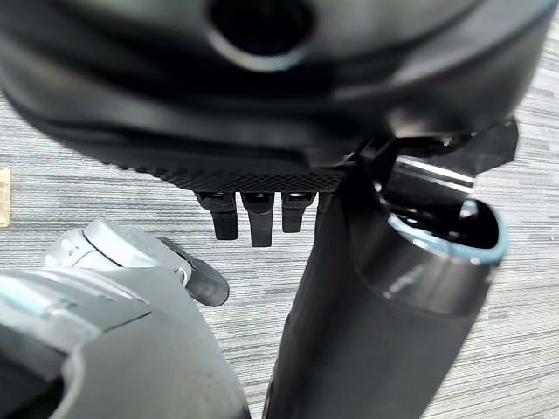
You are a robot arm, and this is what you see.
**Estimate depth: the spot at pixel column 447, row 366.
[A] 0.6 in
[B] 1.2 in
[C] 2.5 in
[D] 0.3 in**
[C]

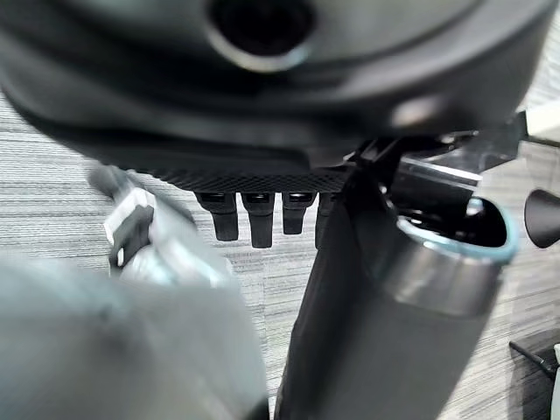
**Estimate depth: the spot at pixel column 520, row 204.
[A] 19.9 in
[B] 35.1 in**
[B]

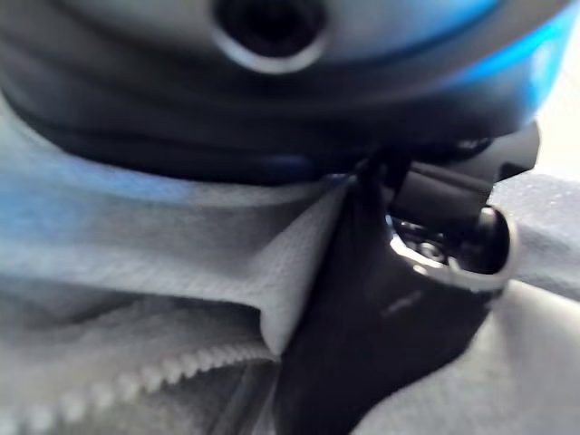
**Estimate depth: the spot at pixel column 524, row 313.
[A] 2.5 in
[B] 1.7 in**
[A]

